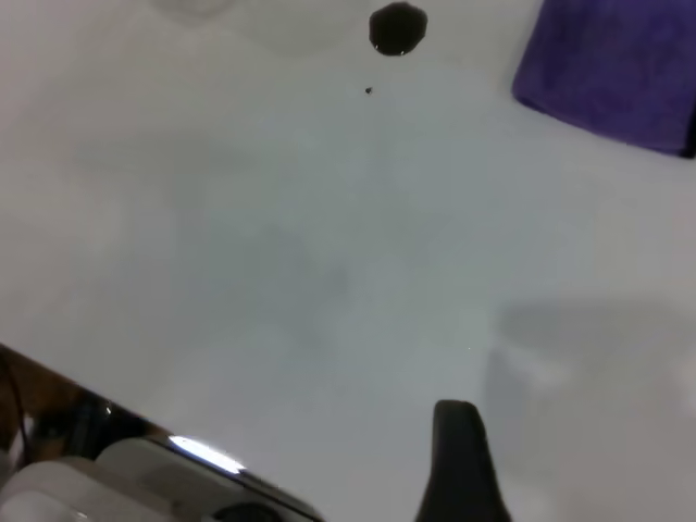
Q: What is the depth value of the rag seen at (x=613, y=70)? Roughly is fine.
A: Its depth is about 0.38 meters.
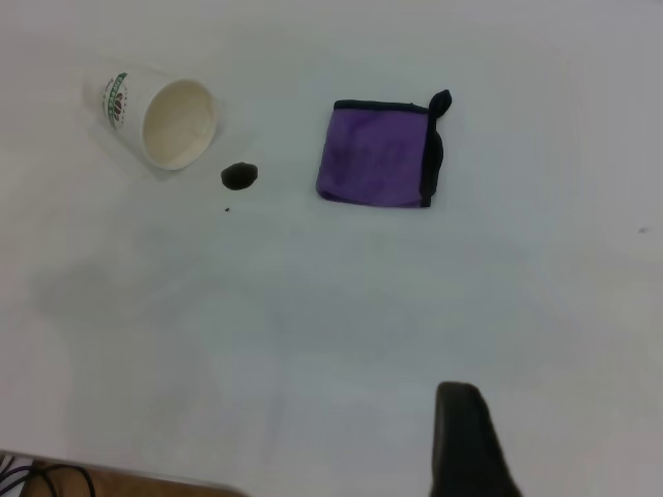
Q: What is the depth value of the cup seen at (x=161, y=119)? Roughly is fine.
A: Its depth is about 0.60 meters.
